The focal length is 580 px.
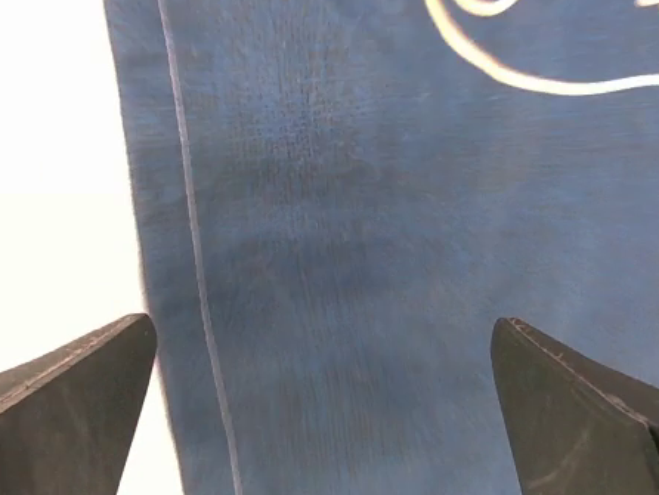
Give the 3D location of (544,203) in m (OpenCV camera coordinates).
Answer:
(0.093, -0.019, 0.248)

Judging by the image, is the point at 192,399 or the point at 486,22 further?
the point at 486,22

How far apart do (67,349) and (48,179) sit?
3.85 inches

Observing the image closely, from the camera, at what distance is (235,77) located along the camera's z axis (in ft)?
0.69

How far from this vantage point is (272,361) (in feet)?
0.72

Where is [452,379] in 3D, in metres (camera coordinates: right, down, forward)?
(0.052, 0.056, 0.241)

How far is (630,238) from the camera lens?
0.859 feet

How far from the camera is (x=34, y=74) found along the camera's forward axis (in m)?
0.19

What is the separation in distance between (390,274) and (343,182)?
1.61 inches

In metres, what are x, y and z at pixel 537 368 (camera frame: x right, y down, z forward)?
(0.042, 0.024, 0.114)

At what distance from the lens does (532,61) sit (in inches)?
9.54

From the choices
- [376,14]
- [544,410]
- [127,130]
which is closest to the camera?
[544,410]

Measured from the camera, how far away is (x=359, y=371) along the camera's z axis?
0.23 m

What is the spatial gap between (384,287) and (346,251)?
0.02 meters

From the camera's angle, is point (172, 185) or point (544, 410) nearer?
point (544, 410)

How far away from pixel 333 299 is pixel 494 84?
4.35 inches

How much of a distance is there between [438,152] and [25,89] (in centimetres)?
14.9

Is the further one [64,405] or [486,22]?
[486,22]

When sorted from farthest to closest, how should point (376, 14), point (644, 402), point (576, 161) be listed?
point (576, 161) → point (376, 14) → point (644, 402)

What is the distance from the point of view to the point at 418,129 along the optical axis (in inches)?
9.04

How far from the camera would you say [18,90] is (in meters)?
0.19

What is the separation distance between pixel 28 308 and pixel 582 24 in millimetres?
247

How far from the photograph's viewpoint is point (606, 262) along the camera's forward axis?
0.850 ft
